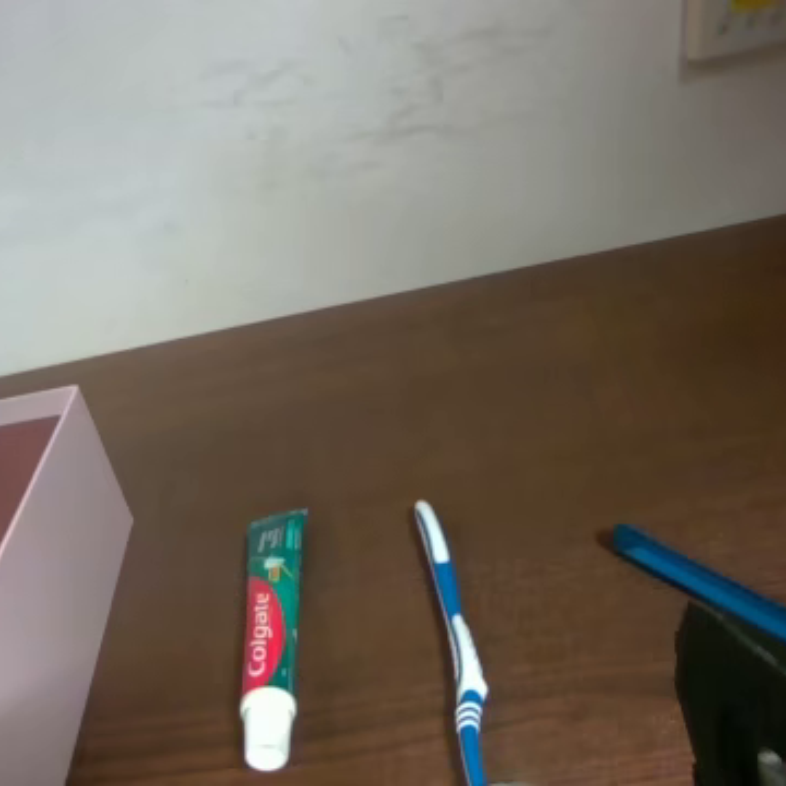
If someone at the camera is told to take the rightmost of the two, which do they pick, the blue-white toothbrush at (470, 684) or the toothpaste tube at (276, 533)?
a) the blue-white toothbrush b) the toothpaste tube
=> a
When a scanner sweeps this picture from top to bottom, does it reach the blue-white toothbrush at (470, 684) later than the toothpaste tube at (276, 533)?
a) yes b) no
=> a
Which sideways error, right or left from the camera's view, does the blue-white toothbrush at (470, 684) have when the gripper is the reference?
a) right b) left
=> a
